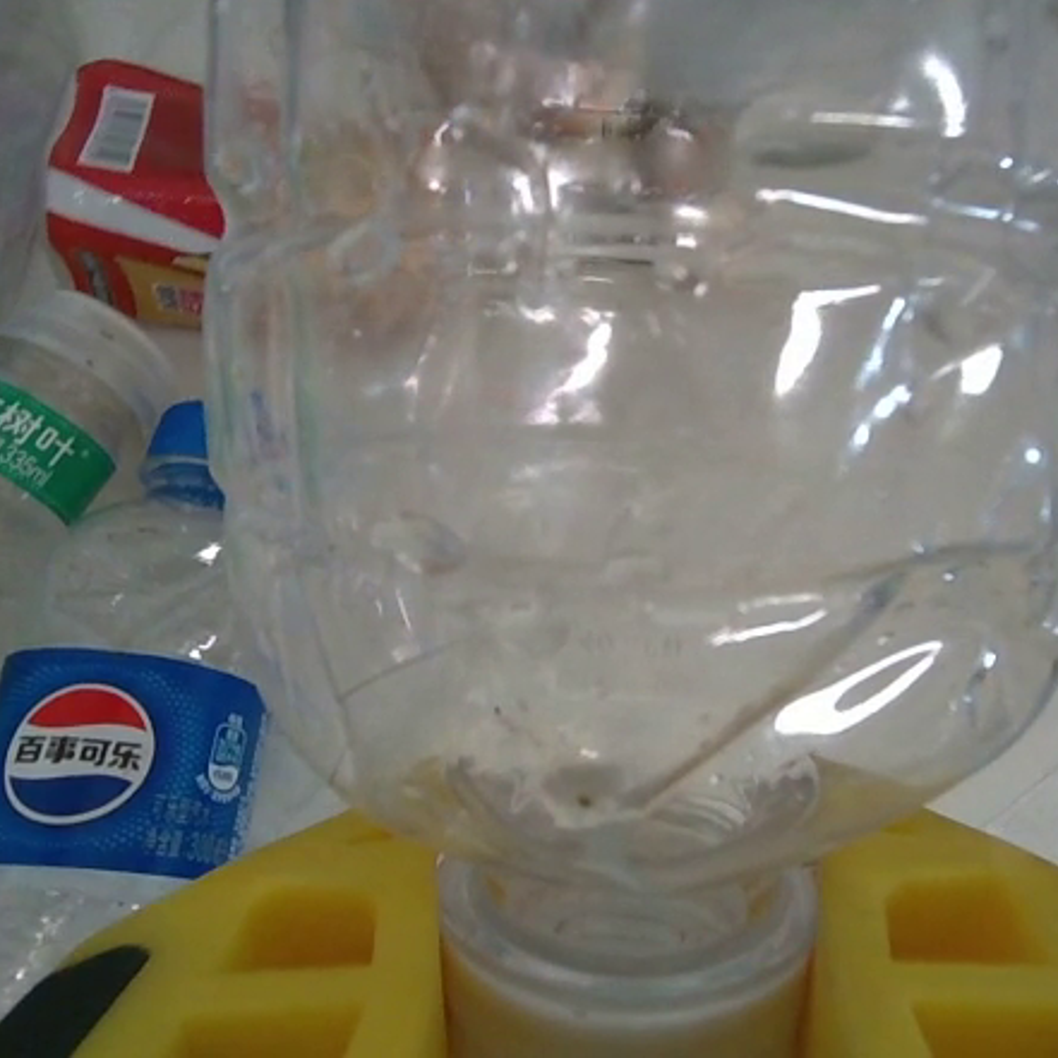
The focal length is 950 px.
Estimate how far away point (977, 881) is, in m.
0.07
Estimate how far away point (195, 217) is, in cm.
22.4
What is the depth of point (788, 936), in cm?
6.4
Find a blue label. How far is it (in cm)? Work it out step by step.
Location: (116, 759)
Endpoints: (97, 867), (110, 654)
Size in pixels = sqrt((110 - 97)^2 + (867 - 654)^2) = 213 px
Real size ≈ 4.0 cm
Depth = focal length * real size / size in pixels = 950 * 4.0 / 213 = 17.8 cm
